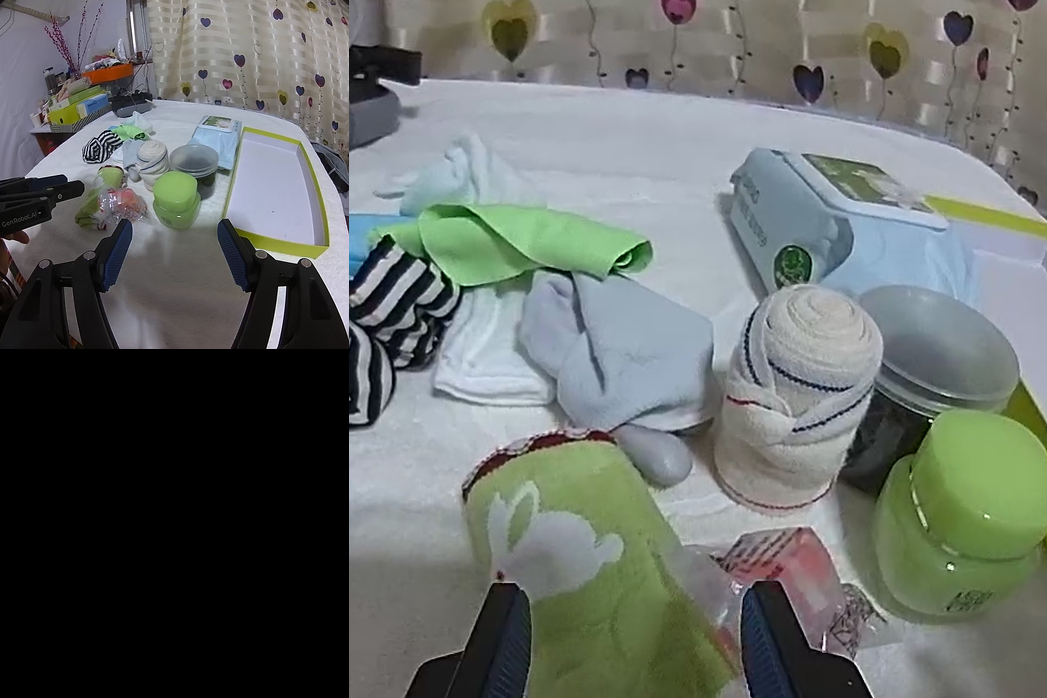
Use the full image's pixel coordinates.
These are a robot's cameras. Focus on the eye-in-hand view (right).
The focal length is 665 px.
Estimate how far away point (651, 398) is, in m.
0.224
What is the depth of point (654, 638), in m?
0.159
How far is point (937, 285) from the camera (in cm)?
26.8
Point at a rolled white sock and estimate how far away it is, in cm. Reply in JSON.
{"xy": [795, 398], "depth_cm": 19.4}
